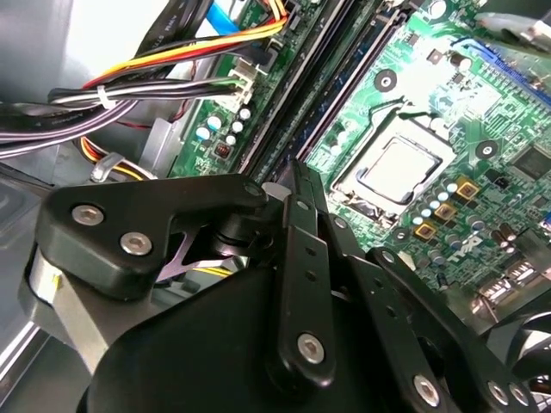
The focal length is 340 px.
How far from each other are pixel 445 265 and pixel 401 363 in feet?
0.671

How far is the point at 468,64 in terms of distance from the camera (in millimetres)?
162

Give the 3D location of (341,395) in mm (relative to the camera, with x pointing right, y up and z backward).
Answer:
(13, -36, -64)

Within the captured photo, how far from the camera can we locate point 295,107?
187mm

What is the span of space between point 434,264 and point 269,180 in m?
0.138

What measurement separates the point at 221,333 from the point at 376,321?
3.6 cm

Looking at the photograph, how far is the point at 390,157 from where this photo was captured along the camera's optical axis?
199mm

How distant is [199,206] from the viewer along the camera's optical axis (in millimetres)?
95

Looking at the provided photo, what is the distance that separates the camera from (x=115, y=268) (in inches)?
2.59

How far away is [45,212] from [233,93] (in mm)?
115

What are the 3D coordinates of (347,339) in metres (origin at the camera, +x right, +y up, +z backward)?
(0.017, -0.031, -0.078)

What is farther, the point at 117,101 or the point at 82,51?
the point at 82,51

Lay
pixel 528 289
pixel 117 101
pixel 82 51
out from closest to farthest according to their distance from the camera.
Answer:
pixel 117 101, pixel 82 51, pixel 528 289

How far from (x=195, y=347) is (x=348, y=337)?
0.037m

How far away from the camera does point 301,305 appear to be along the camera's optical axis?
72 millimetres

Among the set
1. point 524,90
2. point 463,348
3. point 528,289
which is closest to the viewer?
point 463,348

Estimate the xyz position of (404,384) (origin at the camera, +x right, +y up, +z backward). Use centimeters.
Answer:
(2.5, -3.4, -6.4)

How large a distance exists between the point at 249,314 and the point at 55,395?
0.622 ft

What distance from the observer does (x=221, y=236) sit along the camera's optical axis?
4.34 inches

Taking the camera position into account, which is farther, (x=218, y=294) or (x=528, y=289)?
(x=528, y=289)

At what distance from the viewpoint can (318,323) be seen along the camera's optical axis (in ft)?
0.227

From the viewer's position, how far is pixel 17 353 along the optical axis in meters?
0.157

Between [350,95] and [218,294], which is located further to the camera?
[350,95]
